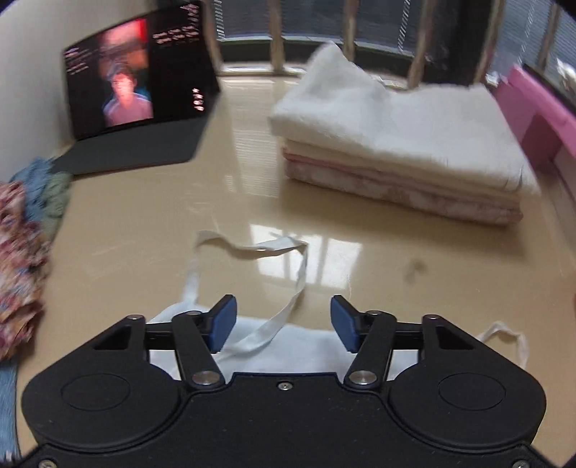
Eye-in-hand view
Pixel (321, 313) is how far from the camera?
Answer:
190 millimetres
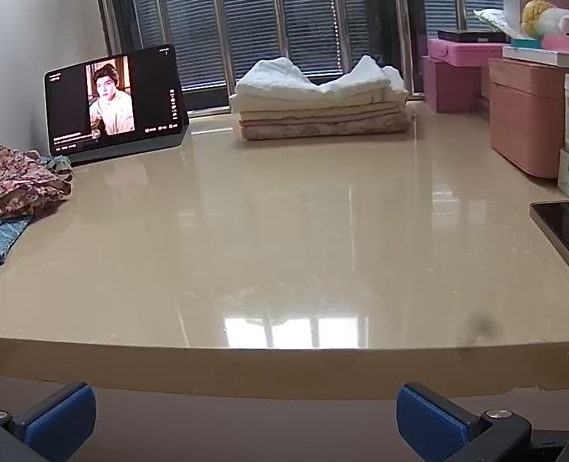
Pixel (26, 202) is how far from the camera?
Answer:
534 millimetres
